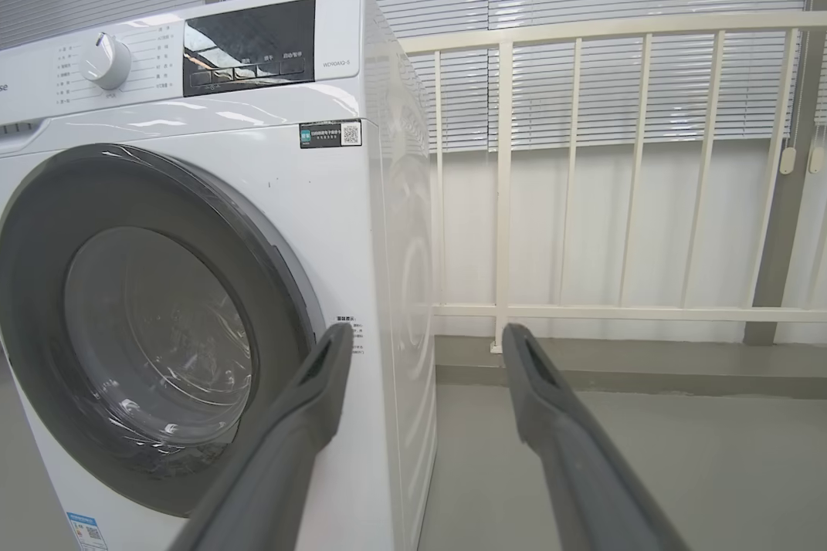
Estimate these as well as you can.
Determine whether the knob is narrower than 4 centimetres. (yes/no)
No
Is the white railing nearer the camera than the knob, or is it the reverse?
The knob
